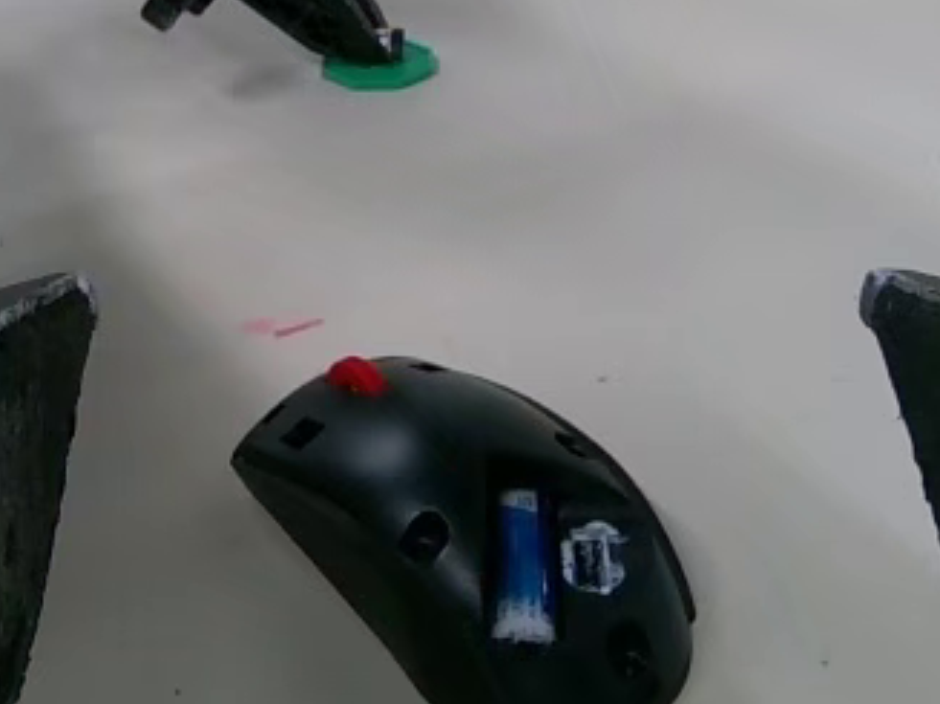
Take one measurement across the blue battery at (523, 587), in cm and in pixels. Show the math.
Actual size ≈ 3.0 cm
Opposite edges: (523, 489), (523, 642)
Apparent size = 642 - 489 = 153 px
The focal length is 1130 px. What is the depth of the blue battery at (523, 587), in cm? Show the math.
Distance from the camera = focal length * actual size / apparent size = 1130 * 3.0 / 153 = 22.2 cm
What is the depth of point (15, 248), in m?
0.353
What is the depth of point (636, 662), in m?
0.201
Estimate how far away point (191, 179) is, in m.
0.387
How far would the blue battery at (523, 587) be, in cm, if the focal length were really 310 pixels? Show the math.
Distance from the camera = focal length * actual size / apparent size = 310 * 3.0 / 153 = 6.1 cm
